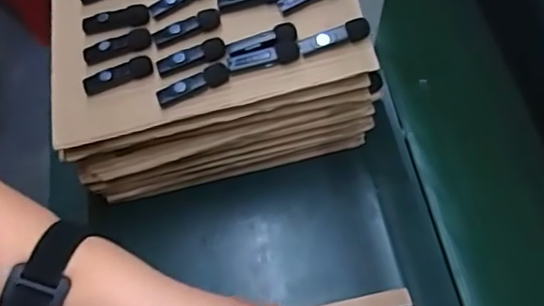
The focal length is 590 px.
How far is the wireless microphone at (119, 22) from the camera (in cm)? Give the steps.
Opposite edges: (82, 27), (149, 12)
True size parallel to the image plane: about 6.7 cm
Size in pixels = sqrt((149 - 82)^2 + (27 - 12)^2) = 69 px
Depth = focal length * true size / size in pixels = 590 * 6.7 / 69 = 57.3 cm
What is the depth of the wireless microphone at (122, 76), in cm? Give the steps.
Opposite edges: (83, 86), (152, 63)
True size parallel to the image plane: about 6.7 cm
Size in pixels = sqrt((152 - 83)^2 + (86 - 63)^2) = 73 px
Depth = focal length * true size / size in pixels = 590 * 6.7 / 73 = 54.2 cm
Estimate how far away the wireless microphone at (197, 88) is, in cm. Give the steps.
Opposite edges: (157, 102), (228, 69)
True size parallel to the image plane: about 7.0 cm
Size in pixels = sqrt((228 - 157)^2 + (102 - 69)^2) = 78 px
Depth = focal length * true size / size in pixels = 590 * 7.0 / 78 = 52.9 cm
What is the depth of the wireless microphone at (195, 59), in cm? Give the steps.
Opposite edges: (157, 71), (225, 45)
True size parallel to the image plane: about 6.7 cm
Size in pixels = sqrt((225 - 157)^2 + (71 - 45)^2) = 73 px
Depth = focal length * true size / size in pixels = 590 * 6.7 / 73 = 54.2 cm
